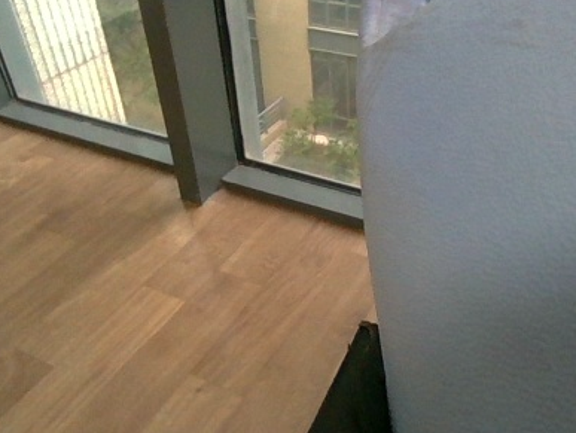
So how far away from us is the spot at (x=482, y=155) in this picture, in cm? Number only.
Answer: 6.5
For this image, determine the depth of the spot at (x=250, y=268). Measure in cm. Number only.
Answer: 113.2
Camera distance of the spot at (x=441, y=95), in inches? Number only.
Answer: 2.7
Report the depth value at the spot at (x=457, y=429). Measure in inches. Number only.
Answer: 2.7
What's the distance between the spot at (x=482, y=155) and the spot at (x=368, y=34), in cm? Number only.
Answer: 2.5
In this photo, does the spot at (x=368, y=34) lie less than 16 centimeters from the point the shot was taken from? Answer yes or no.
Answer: Yes.
